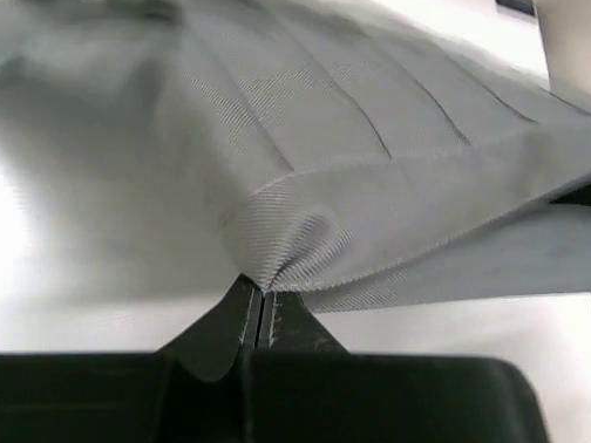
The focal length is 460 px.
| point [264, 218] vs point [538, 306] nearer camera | point [264, 218] |
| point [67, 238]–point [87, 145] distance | 7.0 cm |
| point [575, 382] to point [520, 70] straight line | 47.0 cm |
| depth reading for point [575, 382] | 65.9 cm |
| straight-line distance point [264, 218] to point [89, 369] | 11.5 cm |
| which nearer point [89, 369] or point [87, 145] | point [89, 369] |
